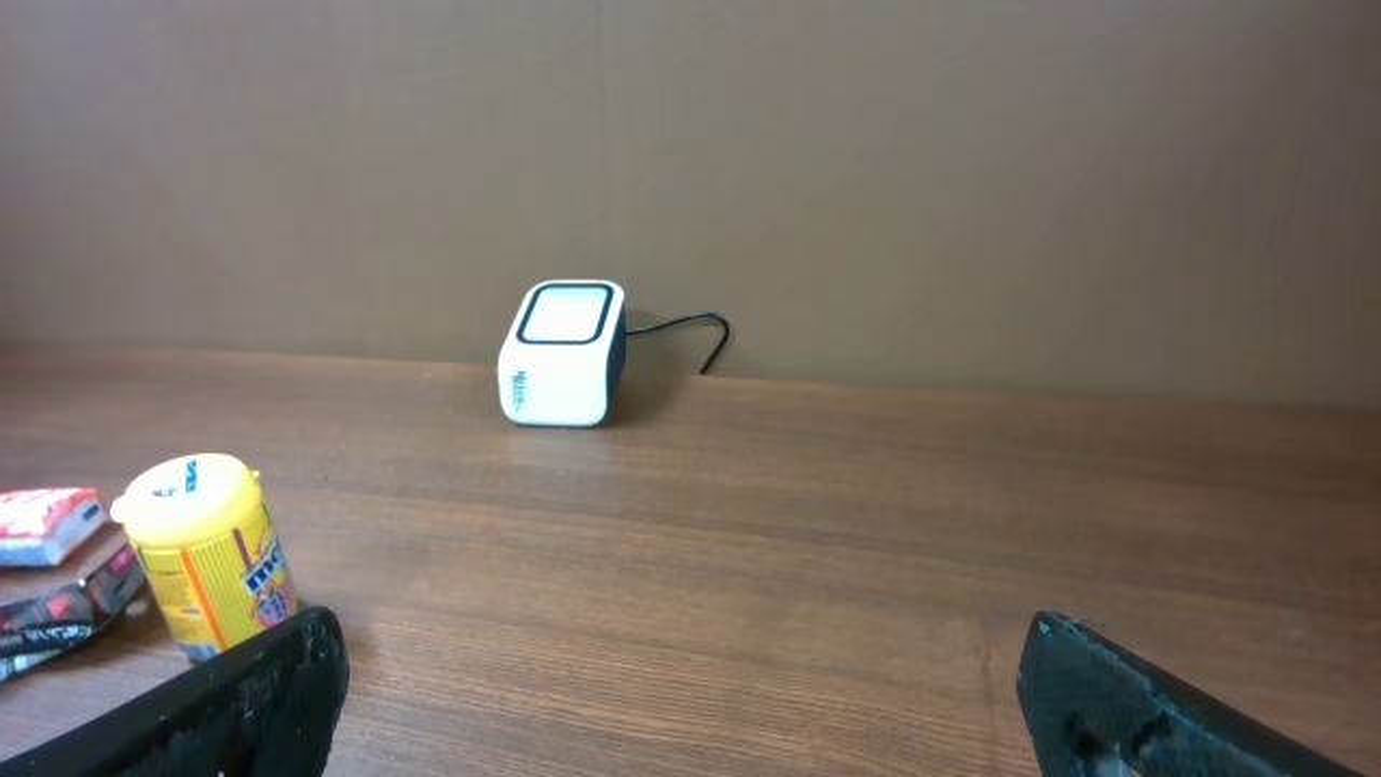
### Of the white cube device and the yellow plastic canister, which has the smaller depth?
The yellow plastic canister

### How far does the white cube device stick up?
8.8 cm

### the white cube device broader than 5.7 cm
Yep

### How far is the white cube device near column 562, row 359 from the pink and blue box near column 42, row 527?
33.6 cm

